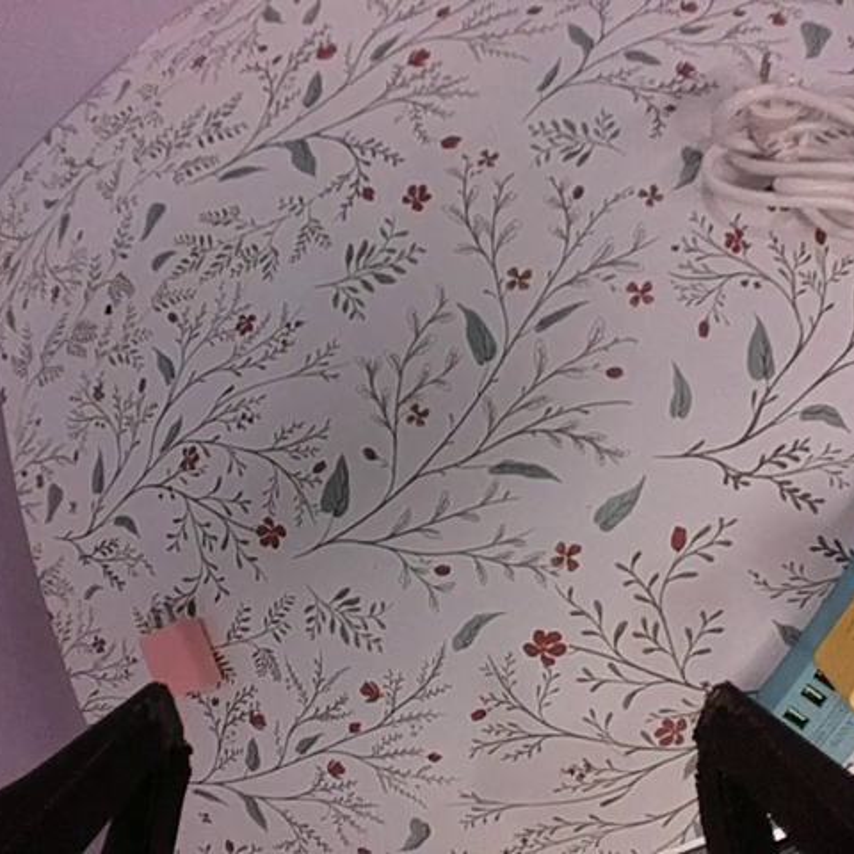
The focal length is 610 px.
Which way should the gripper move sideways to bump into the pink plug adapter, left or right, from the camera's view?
left
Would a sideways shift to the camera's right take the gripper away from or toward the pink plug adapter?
away from
